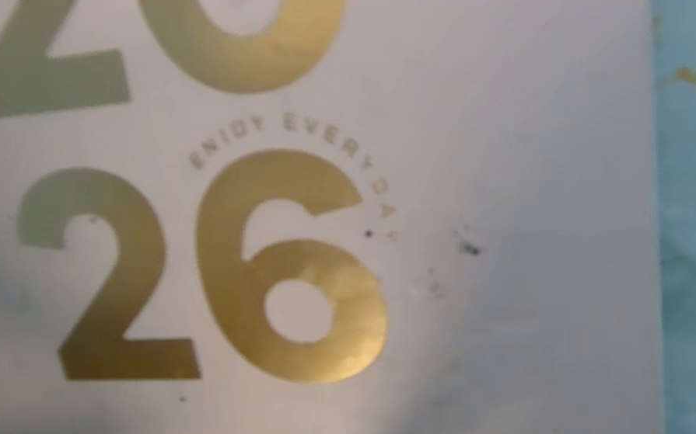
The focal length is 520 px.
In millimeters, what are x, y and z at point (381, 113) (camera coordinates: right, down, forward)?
(6, -16, 88)

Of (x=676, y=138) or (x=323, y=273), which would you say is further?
(x=323, y=273)

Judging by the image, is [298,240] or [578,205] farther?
[298,240]

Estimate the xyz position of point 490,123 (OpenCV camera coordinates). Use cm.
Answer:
(2.3, -1.4, 8.1)

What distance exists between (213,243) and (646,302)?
77mm

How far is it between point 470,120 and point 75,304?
8.4cm

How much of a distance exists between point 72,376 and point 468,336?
82 millimetres

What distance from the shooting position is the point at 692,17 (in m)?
0.069

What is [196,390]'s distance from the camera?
115 millimetres

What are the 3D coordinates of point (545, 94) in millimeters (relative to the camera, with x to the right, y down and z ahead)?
(30, -18, 77)

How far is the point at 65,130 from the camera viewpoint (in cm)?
11.3

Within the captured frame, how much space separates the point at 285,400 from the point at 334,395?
0.034 feet

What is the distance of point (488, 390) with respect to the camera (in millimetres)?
89

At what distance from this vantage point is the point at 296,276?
0.101 metres

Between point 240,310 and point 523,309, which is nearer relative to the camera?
point 523,309

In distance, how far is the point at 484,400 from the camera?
0.294 ft

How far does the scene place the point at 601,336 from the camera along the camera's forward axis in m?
0.079

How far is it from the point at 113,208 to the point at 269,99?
0.037 metres

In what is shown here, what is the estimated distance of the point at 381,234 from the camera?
3.64 inches

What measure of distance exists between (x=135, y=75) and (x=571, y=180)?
0.246 feet

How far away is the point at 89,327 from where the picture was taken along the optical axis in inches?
4.74
